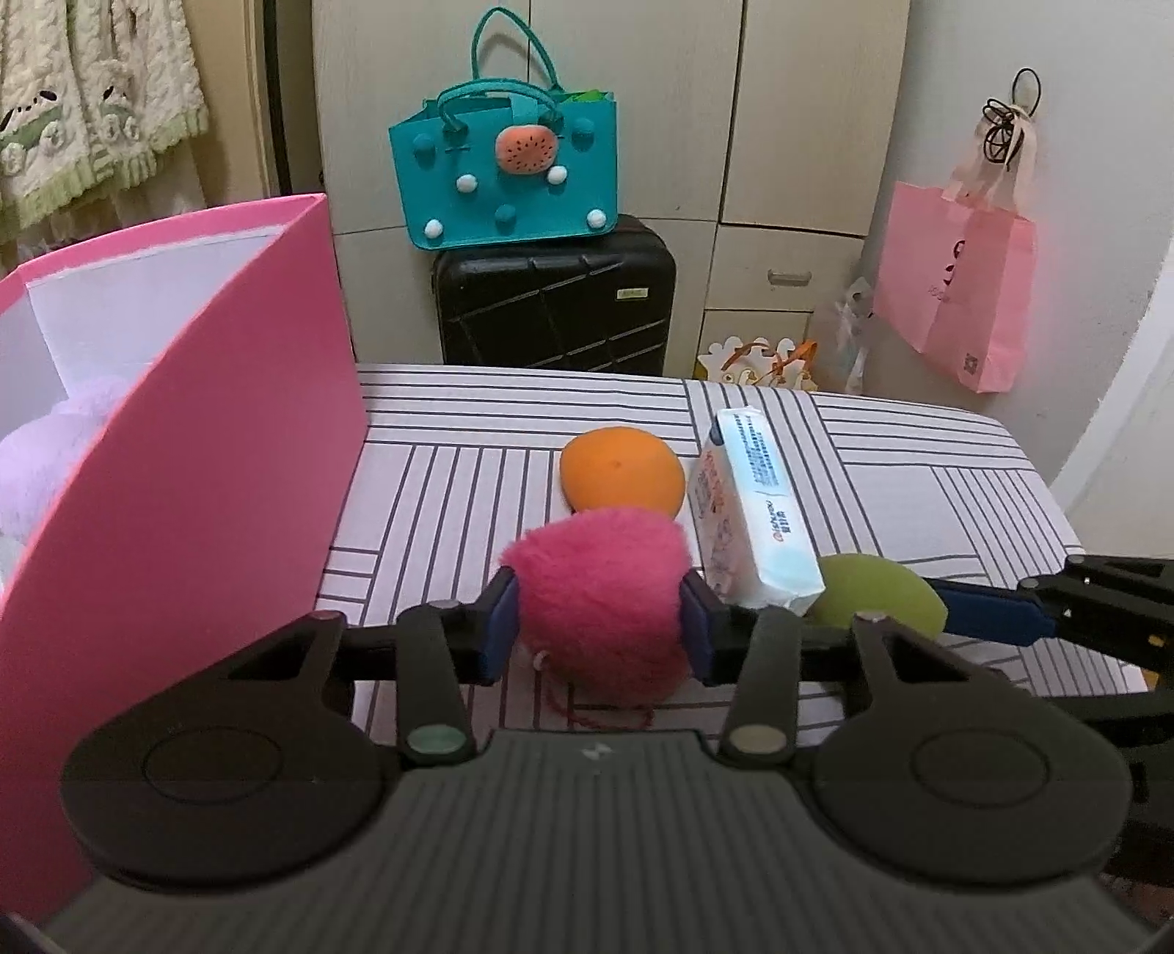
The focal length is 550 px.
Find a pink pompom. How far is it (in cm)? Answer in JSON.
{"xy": [596, 574], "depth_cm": 14.2}
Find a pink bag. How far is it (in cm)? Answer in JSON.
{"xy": [960, 256], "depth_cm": 64.0}
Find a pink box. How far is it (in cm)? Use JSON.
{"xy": [189, 531], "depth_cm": 9.5}
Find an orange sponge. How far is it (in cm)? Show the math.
Pixel: (609, 465)
Edge pixels: (561, 466), (684, 474)
Size in the image = sqrt((684 - 561)^2 + (474 - 466)^2) = 123 px
Real size: about 4.3 cm
Depth = focal length * real size / size in the image = 550 * 4.3 / 123 = 19.2 cm
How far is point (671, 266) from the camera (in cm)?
76.4
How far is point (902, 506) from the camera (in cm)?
22.2
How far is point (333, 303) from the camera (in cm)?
18.2
